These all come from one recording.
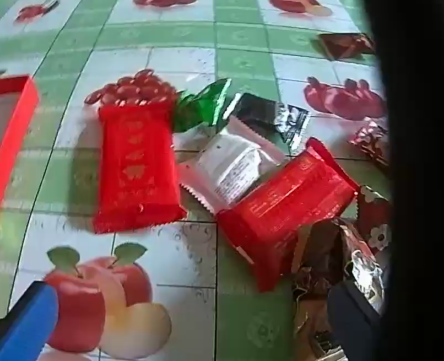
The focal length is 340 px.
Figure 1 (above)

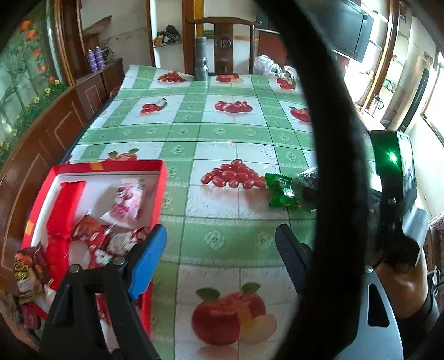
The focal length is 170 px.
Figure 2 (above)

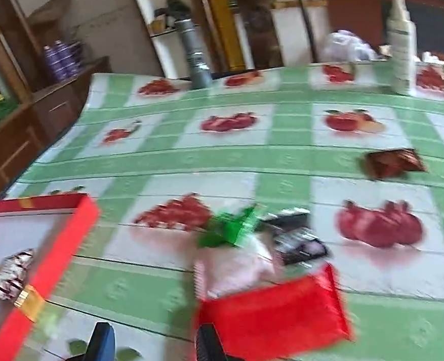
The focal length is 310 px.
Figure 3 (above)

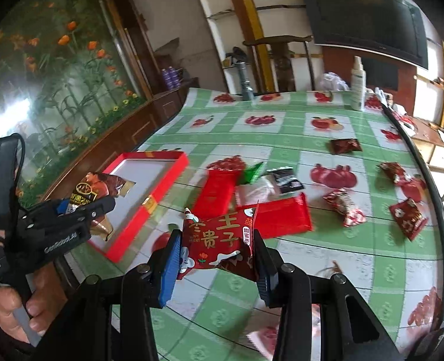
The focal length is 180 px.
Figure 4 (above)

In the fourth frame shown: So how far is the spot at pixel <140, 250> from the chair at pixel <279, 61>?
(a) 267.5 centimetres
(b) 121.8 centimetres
(b)
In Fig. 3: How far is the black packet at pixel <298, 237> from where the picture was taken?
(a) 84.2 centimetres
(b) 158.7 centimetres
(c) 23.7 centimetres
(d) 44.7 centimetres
(c)
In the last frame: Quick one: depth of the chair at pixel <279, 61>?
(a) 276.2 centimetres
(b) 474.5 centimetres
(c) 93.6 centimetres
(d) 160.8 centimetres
(c)
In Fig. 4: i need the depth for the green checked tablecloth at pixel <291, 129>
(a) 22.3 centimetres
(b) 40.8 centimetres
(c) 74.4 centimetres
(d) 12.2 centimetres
(b)
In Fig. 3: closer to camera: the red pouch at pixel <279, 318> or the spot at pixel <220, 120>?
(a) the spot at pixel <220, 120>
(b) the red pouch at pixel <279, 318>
(b)
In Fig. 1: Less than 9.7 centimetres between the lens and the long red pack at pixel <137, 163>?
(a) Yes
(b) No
(b)
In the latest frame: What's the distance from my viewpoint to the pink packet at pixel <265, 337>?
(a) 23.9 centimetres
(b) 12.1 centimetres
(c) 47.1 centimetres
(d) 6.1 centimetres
(b)
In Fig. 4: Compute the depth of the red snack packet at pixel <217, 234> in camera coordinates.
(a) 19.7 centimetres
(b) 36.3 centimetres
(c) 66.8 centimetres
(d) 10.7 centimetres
(d)
